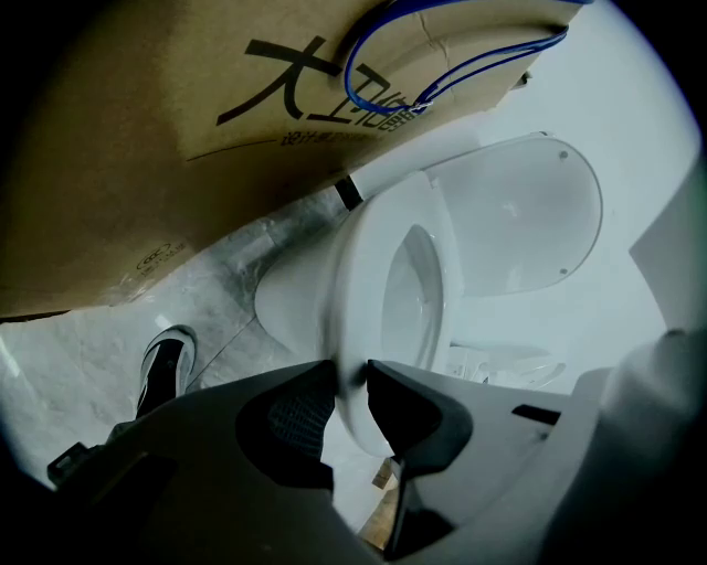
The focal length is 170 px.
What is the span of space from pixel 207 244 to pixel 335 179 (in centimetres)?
46.8

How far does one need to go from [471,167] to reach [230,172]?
0.40 meters

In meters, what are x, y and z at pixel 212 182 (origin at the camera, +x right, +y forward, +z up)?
(-0.153, 0.137, 0.108)

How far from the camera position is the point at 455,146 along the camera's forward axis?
0.40m

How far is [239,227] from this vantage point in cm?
39.4

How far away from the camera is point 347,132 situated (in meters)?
0.21

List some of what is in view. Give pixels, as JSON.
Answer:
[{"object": "white ceramic bowl", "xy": [275, 304]}]

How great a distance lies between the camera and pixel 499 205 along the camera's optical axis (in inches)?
10.62

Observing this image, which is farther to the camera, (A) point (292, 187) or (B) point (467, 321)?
(B) point (467, 321)

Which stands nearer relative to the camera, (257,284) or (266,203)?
(266,203)

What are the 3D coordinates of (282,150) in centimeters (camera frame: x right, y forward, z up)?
(-8.6, 16.7, 16.0)

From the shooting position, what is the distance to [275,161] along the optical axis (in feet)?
0.61

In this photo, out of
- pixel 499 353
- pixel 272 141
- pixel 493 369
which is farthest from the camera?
pixel 499 353

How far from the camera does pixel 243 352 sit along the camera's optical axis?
1.317 feet

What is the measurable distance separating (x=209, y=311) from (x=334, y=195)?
647mm

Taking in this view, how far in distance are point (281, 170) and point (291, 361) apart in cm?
53.6

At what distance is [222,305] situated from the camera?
1.227ft

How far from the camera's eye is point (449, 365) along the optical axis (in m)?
0.80
